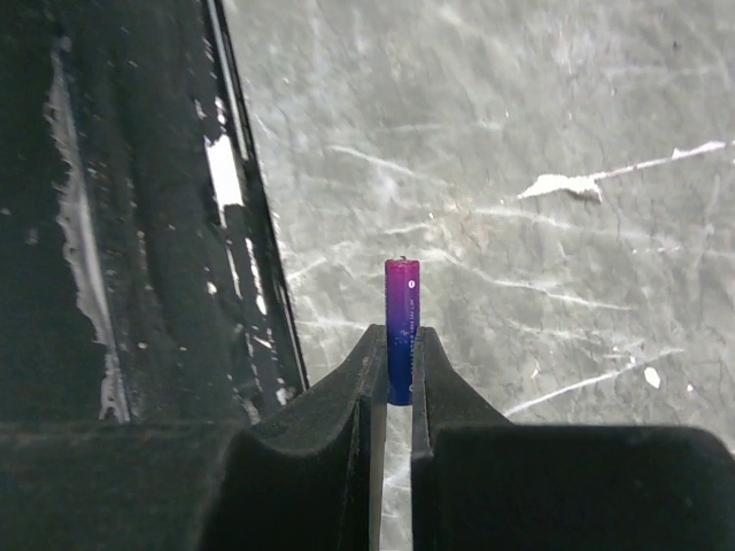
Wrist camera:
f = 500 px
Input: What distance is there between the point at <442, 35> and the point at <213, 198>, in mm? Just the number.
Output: 118
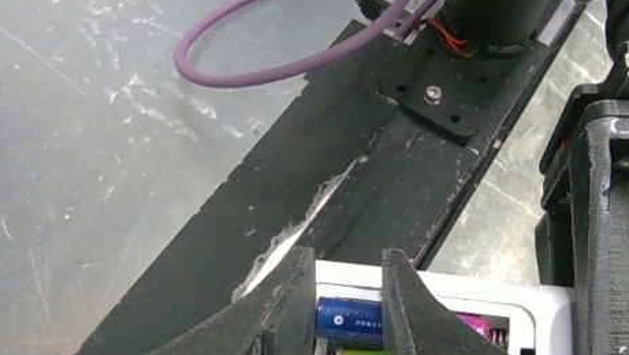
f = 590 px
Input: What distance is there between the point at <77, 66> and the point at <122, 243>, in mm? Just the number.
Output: 131
